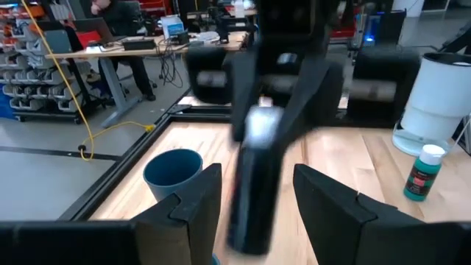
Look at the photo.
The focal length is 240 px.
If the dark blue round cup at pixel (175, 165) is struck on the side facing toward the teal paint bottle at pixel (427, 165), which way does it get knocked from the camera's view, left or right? left
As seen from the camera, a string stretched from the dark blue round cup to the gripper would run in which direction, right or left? right
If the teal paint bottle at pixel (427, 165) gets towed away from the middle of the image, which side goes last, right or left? left
